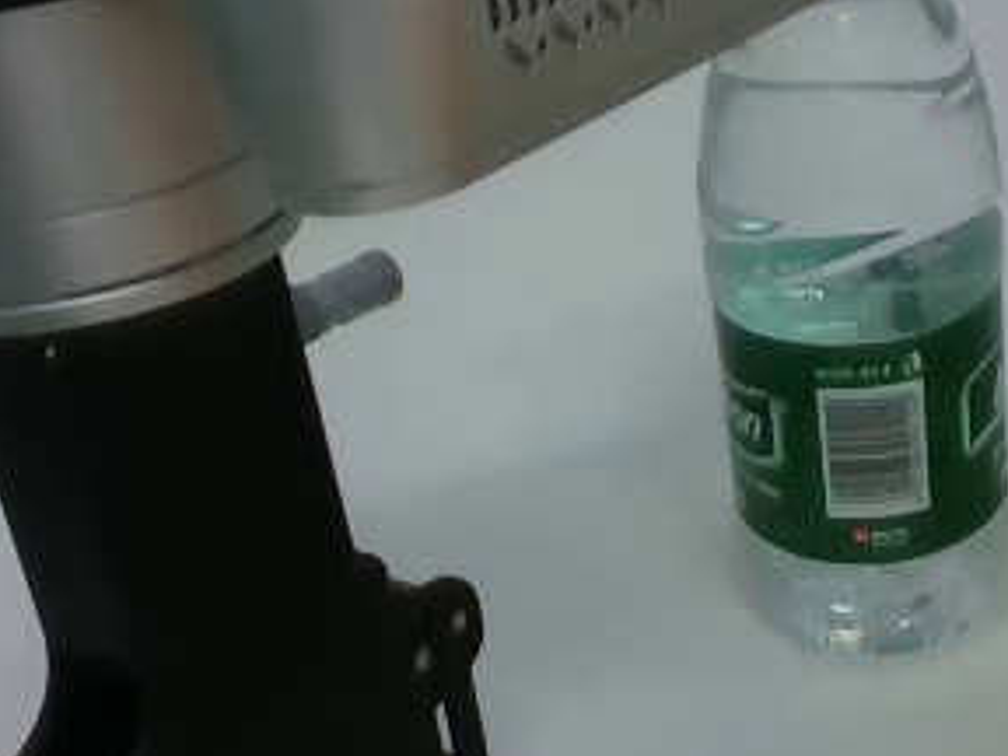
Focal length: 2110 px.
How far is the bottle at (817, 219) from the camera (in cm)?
41.4
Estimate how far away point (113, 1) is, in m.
0.258
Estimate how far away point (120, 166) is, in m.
0.266
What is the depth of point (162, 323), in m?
0.276
